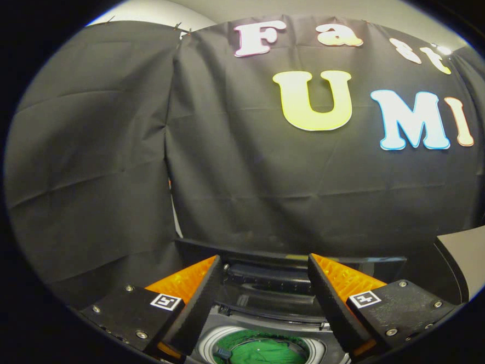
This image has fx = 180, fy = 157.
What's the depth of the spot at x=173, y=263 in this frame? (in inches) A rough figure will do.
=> Approximately 25 in.
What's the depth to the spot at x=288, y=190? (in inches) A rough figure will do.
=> Approximately 26 in.
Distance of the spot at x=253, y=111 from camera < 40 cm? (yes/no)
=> No.
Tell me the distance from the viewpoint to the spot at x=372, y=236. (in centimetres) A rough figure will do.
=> Approximately 57 cm.
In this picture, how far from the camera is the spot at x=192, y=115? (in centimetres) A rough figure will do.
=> Approximately 67 cm.
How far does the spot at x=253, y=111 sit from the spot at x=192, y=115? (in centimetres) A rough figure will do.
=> Approximately 25 cm.
